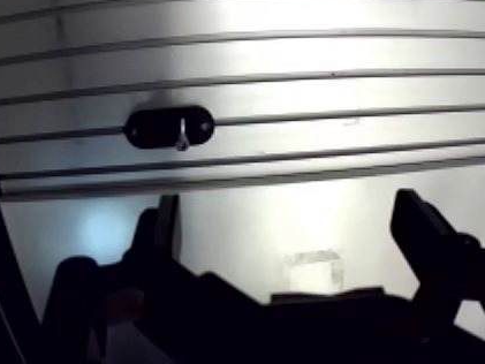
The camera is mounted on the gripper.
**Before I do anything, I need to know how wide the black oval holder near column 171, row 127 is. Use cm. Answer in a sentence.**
Width-wise, the black oval holder near column 171, row 127 comes in at 4.6 cm.

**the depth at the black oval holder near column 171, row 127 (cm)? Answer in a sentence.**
The black oval holder near column 171, row 127 appears at a camera distance of 50.4 cm.

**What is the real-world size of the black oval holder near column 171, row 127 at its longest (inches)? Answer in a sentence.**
The length of the black oval holder near column 171, row 127 is about 4.2 in.

